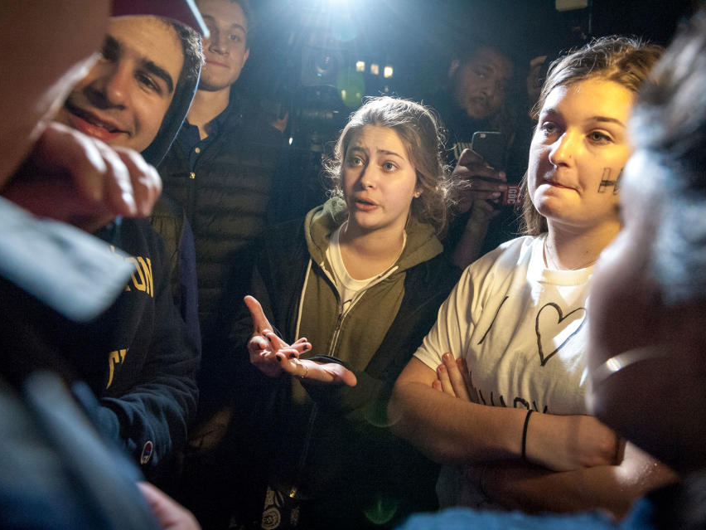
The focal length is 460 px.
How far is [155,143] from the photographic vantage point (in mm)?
723

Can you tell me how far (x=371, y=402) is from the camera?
3.35ft

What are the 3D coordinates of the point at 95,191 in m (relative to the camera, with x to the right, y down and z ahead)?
(-0.22, -0.06, 0.41)

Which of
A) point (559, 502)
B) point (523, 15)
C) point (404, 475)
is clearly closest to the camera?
point (559, 502)

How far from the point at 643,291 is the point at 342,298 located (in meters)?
0.82

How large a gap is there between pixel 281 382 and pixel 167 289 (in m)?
0.36

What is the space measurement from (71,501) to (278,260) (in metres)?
0.93

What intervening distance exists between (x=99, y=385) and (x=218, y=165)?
0.64 metres

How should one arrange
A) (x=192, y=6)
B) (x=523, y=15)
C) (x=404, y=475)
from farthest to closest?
(x=523, y=15) > (x=404, y=475) > (x=192, y=6)

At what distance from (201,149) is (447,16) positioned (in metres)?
1.31

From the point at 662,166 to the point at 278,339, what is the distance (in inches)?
31.5

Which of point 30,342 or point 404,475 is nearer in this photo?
point 30,342

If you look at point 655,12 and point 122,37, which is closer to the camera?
point 122,37

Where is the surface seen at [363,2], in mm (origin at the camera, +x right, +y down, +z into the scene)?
(27, -679, 1188)

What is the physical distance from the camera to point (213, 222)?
115 cm

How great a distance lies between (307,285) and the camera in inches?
45.7

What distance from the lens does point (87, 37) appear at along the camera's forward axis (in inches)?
13.8

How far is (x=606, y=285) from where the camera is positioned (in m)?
0.39

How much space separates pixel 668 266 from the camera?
34 centimetres

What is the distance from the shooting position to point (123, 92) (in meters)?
0.65

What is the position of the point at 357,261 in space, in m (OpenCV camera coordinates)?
(0.01, -0.01, 1.18)

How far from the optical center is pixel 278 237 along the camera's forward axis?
123 cm

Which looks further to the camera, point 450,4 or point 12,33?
point 450,4
